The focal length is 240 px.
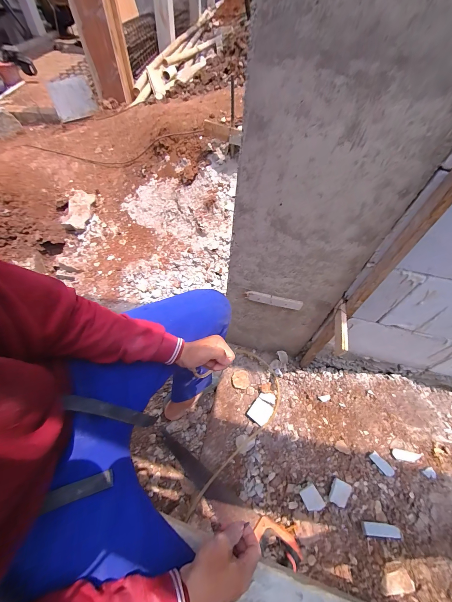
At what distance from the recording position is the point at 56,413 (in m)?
0.351

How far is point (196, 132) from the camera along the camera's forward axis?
116.5cm

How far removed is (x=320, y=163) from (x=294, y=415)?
2.560ft

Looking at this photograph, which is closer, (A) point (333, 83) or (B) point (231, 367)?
(A) point (333, 83)

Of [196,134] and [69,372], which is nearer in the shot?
[69,372]

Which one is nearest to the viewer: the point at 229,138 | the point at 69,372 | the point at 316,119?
the point at 316,119

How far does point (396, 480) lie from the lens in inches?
27.24

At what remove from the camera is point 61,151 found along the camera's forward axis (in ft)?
4.787

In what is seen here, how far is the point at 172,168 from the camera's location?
1.217m

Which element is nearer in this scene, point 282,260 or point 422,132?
point 422,132

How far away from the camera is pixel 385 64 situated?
0.291 metres

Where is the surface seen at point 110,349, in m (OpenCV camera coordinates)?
(-0.200, 0.084, 0.420)

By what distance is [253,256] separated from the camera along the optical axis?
59.6 centimetres

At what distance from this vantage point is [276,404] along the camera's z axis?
0.874m

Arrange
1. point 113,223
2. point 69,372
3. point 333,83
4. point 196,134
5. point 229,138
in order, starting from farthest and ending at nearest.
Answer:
point 113,223 > point 196,134 > point 229,138 > point 69,372 > point 333,83

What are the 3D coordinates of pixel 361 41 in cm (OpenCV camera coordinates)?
(15.5, -29.9, 28.0)

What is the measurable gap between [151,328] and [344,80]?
469mm

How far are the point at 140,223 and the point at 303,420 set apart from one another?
47.14 inches

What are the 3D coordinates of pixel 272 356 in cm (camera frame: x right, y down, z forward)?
(19.0, 22.6, 99.1)

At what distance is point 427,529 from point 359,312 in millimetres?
589

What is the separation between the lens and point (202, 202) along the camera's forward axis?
1.176 meters

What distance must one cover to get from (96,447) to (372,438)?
781 mm

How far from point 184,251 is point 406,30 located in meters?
1.013
